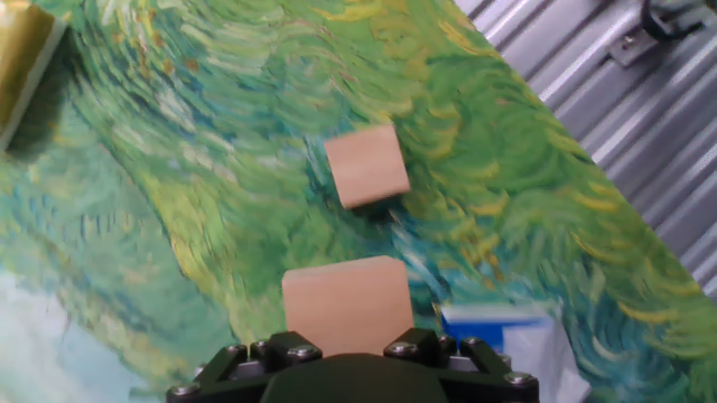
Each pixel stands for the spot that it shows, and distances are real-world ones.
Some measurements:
distance between point (666, 19) and point (663, 218) - 198 mm
depth at point (624, 250) - 517 mm
sensor-to-point (666, 19) distance - 498 mm
